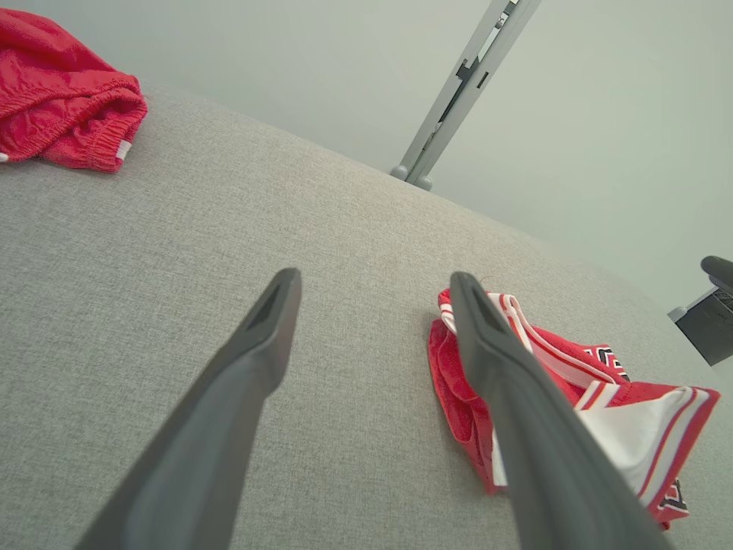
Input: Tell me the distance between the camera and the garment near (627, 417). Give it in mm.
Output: It's about 230 millimeters away.
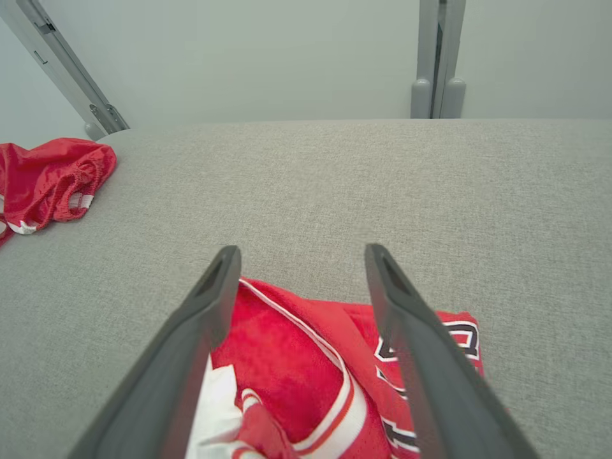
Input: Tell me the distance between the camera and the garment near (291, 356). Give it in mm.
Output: It's about 208 millimeters away.
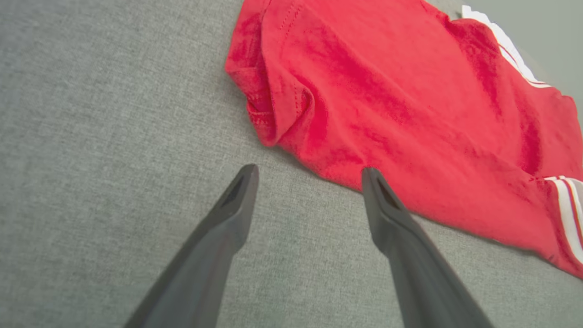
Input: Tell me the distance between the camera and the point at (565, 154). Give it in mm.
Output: It's about 266 millimeters away.
